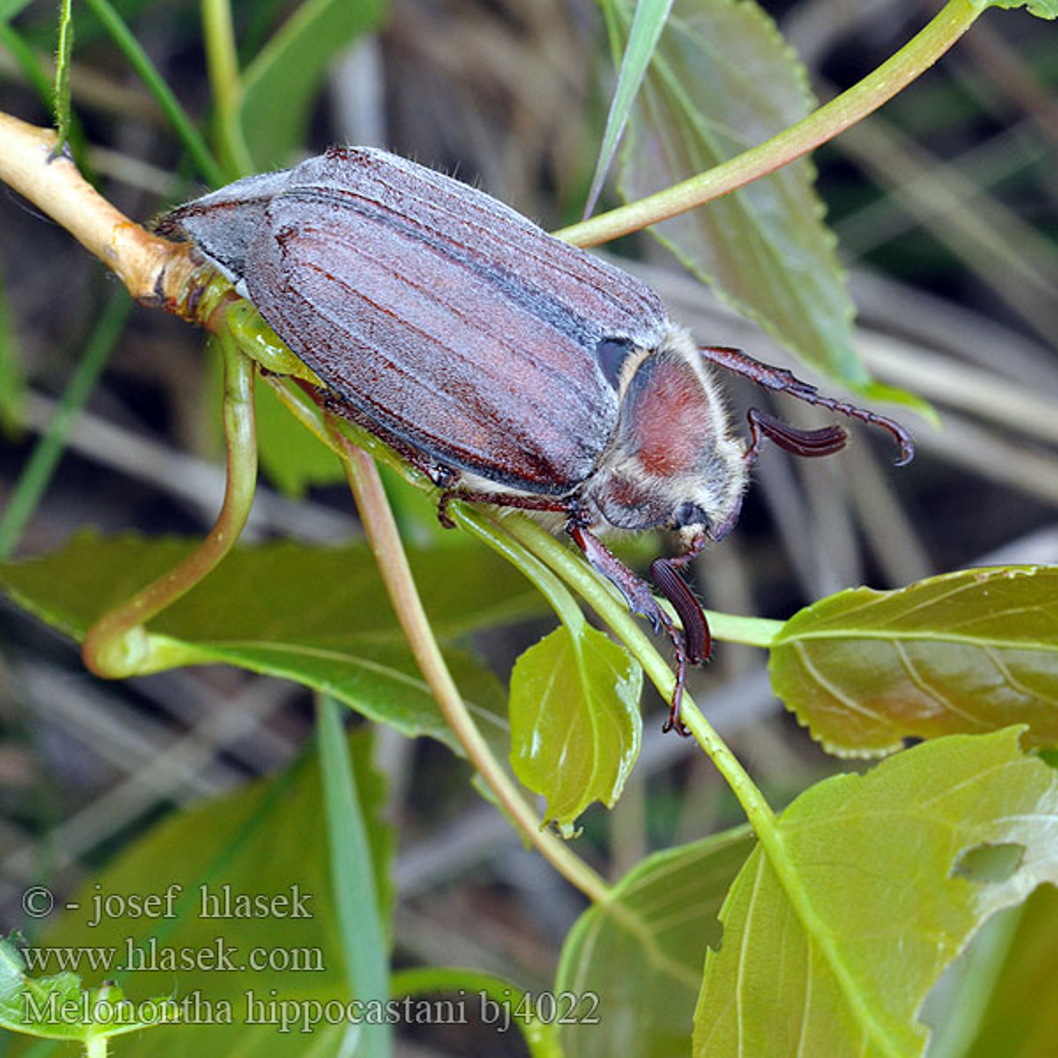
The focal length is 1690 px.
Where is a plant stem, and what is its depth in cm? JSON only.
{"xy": [438, 669], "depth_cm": 6.6}
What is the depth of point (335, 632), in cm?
7.7
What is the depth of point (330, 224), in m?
0.067
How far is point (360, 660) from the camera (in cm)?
7.4
